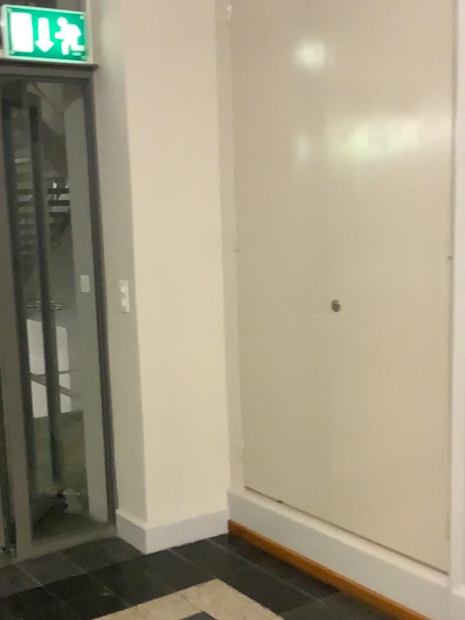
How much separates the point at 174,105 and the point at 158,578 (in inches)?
78.0

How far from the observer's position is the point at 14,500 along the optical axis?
3.83 meters

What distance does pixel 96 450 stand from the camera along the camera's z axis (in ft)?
13.7

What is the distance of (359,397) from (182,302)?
0.96m

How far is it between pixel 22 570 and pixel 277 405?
4.25 feet

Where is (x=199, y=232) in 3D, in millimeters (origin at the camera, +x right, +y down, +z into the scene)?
(-148, -342, 3885)

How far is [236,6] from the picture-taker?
3.70m

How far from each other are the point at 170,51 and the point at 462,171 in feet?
4.88

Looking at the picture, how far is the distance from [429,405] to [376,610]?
81 cm

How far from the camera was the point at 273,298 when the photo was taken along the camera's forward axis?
3.68m

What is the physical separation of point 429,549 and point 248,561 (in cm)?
90

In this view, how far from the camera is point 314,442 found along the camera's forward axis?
3539 millimetres

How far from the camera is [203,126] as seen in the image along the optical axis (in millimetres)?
3845

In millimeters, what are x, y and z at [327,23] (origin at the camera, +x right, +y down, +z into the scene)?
(344, -1051, 3255)

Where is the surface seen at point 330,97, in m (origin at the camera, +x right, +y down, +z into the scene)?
(0.36, -0.79, 3.27)

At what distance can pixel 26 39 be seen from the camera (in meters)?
3.55

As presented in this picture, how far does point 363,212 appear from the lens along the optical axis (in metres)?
3.19

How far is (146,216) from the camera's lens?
12.1ft
